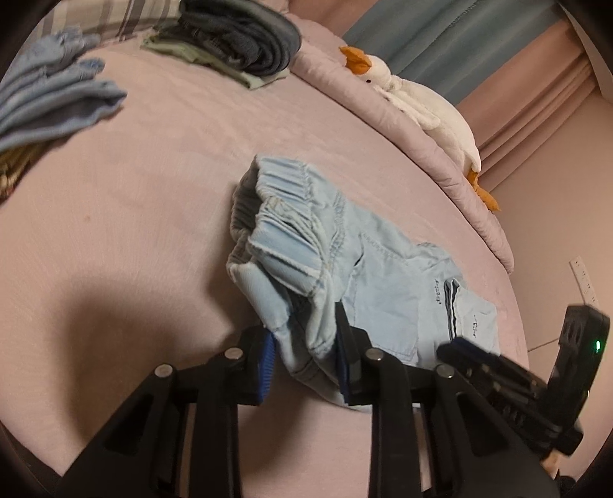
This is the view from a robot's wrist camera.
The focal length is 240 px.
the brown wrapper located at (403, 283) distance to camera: Brown wrapper not visible
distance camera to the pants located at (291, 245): 9.8 cm
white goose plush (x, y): (413, 100)
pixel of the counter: No counter in view
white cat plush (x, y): White cat plush not visible
